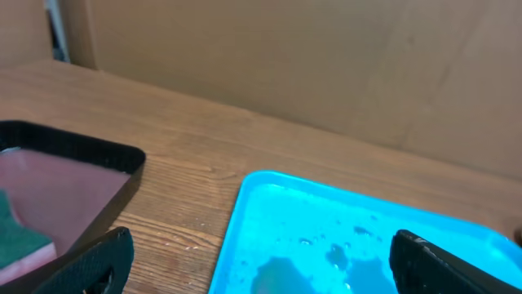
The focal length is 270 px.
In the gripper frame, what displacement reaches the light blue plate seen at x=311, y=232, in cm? 6.0 cm right; 16.5 cm down; 17.7 cm forward
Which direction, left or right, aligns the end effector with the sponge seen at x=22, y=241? left
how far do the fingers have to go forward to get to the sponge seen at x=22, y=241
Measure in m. approximately 0.085 m
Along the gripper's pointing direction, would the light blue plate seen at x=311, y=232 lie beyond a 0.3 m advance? no
